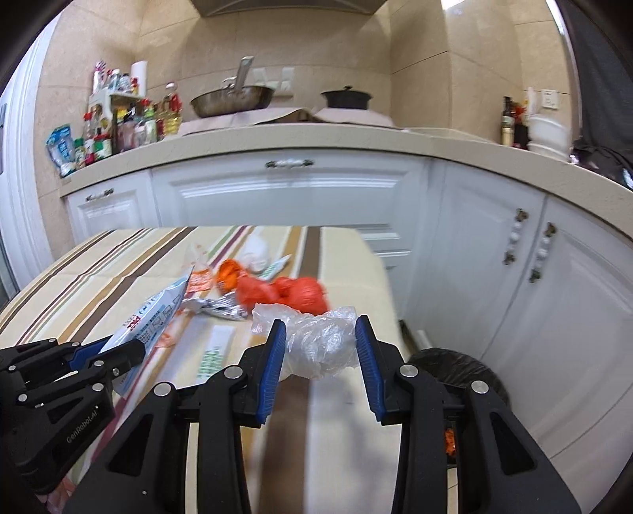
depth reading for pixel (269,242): 42.5 cm
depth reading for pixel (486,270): 47.4 cm
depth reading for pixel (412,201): 69.3 cm
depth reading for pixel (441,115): 66.7 cm
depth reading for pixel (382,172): 63.4 cm
